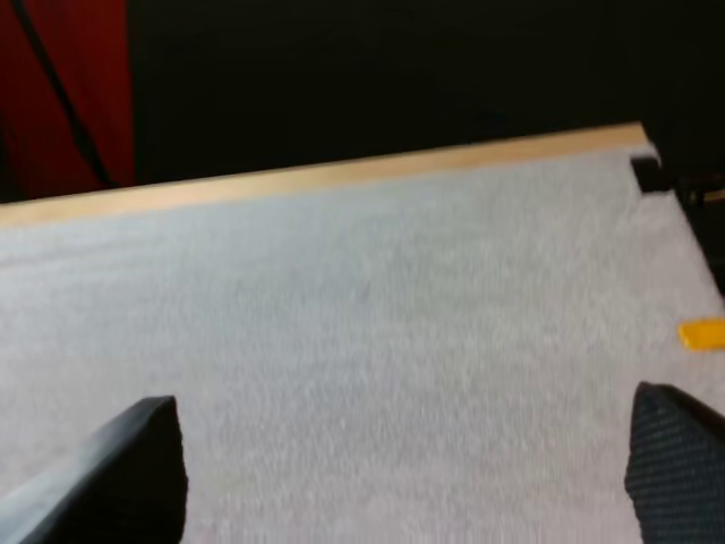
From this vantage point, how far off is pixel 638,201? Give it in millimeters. 644
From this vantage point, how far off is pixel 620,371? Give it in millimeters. 488
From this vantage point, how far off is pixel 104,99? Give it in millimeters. 1235
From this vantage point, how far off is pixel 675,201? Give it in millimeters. 637
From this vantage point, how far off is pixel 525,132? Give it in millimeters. 1025
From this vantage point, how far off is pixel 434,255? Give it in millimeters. 635
